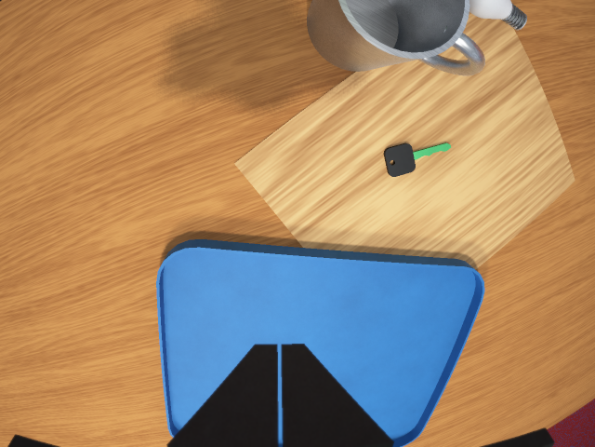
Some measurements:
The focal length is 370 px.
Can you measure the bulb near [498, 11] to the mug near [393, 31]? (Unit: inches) 3.3 inches
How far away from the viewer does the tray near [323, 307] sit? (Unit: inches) 11.7 inches
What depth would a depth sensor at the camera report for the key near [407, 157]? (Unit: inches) 10.3 inches
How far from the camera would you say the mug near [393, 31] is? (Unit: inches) 9.0 inches
